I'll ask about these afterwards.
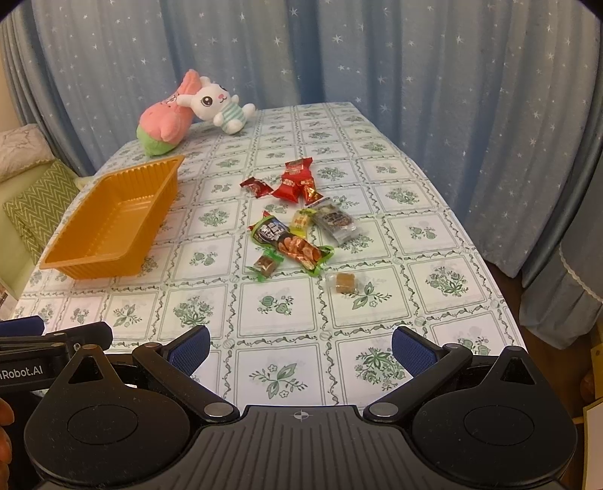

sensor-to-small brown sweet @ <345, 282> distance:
30.4 cm
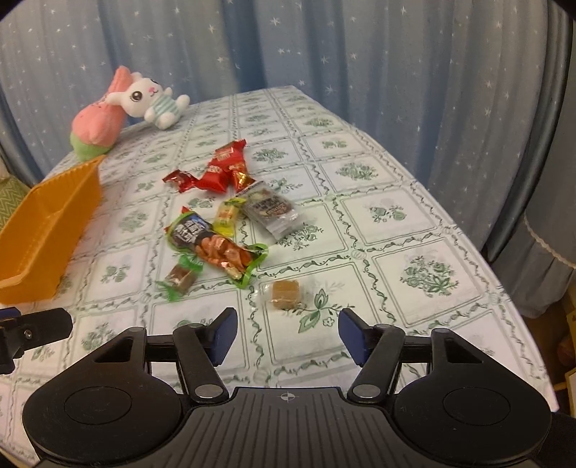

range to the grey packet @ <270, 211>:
25.5 cm
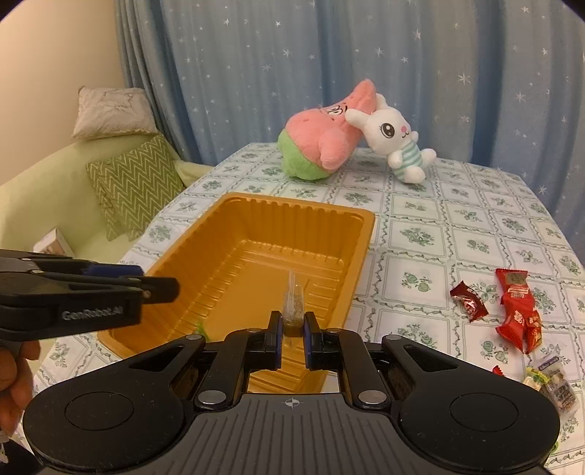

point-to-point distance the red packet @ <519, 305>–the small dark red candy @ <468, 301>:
6.9 cm
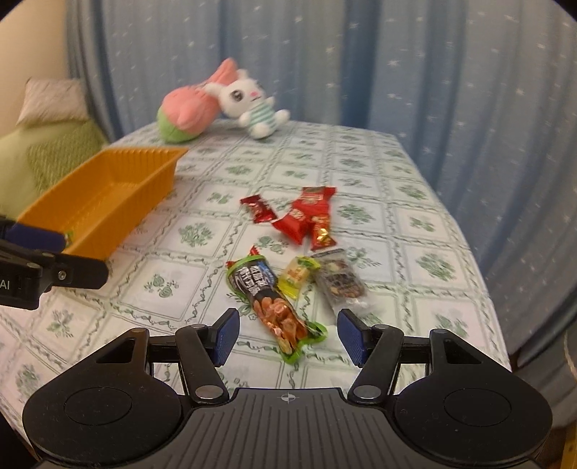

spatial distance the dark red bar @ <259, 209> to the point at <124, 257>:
18.4 cm
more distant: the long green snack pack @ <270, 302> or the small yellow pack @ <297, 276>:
the small yellow pack
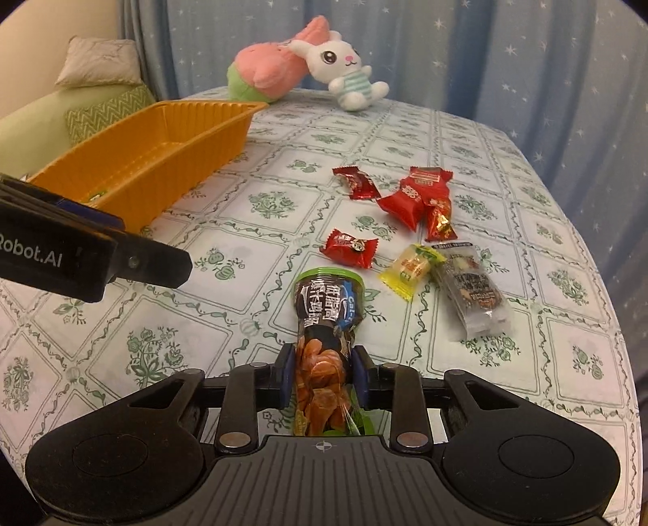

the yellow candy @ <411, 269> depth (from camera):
20.2 cm
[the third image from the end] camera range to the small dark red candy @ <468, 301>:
25.6 cm
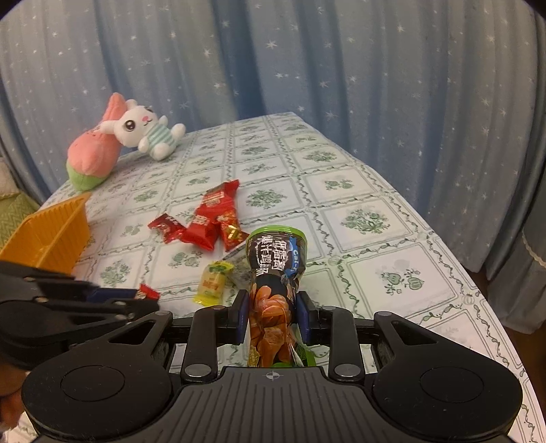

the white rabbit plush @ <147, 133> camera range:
48.4 cm
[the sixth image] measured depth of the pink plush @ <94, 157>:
41.8 cm
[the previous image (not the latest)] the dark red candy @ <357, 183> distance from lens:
28.4 cm
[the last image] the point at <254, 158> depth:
43.2 cm
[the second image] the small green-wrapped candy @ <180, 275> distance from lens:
22.2 cm
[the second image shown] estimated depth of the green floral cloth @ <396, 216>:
26.0 cm
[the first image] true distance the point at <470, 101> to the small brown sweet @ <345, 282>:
78.6 cm
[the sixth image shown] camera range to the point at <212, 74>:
58.2 cm
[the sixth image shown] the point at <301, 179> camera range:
35.2 cm
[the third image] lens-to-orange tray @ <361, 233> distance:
28.8 cm
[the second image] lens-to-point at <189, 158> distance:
40.0 cm
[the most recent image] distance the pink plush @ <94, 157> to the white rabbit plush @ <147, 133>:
13.1 cm
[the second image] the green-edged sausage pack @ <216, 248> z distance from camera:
22.5 cm
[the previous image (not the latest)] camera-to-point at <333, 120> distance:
45.2 cm
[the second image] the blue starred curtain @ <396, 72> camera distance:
63.6 cm
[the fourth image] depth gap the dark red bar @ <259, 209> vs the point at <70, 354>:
16.0 cm
